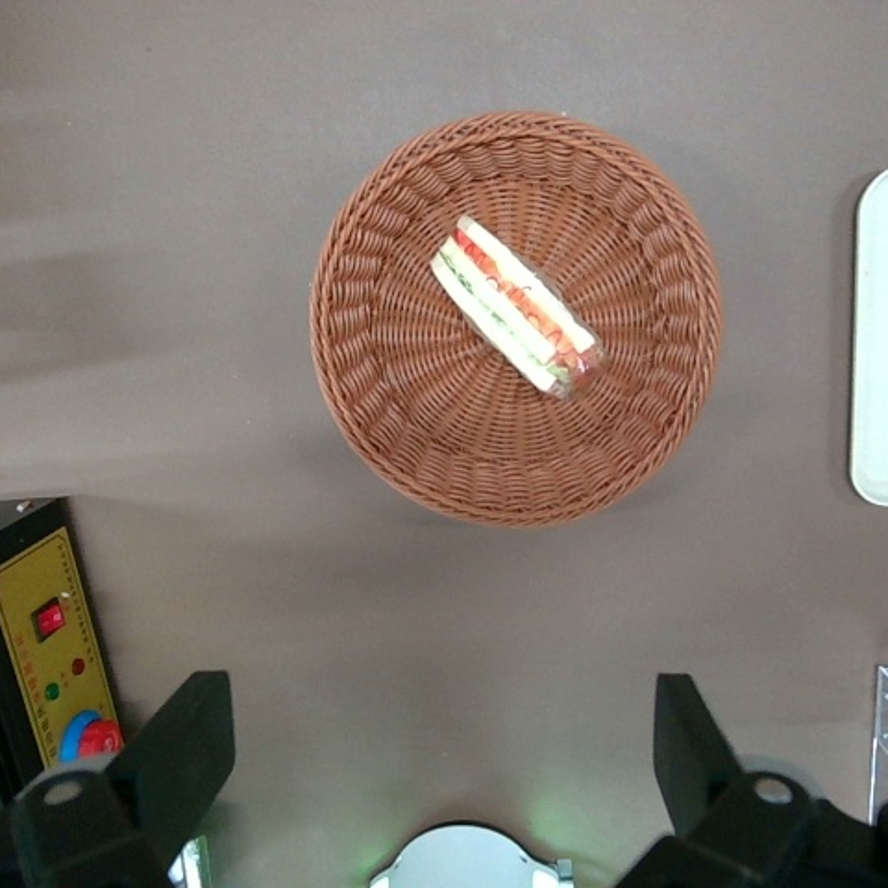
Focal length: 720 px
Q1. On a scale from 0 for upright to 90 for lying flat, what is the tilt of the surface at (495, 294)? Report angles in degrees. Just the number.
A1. 50

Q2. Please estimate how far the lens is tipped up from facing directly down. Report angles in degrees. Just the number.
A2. 16

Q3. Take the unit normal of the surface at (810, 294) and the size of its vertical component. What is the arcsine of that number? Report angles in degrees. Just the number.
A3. 90

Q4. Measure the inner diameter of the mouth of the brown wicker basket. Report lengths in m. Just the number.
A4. 0.27

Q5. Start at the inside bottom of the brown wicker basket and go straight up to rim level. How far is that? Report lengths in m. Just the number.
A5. 0.05

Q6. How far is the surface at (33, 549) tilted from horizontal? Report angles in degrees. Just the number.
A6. 88

